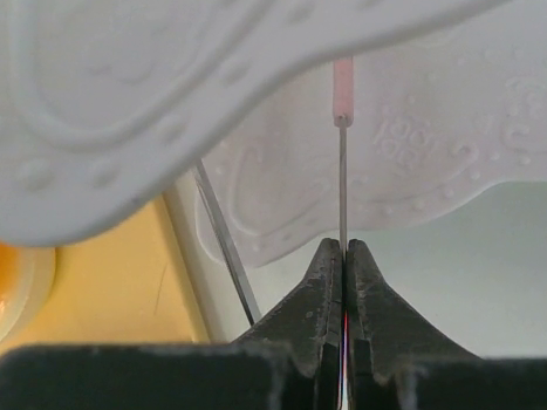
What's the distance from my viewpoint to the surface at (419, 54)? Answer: 16.6 cm
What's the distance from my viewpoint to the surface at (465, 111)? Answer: 16.1 cm
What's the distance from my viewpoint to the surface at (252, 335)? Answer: 8.3 cm
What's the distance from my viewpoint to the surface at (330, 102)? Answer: 17.5 cm
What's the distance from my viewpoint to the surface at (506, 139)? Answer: 15.6 cm
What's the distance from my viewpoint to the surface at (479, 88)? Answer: 16.0 cm
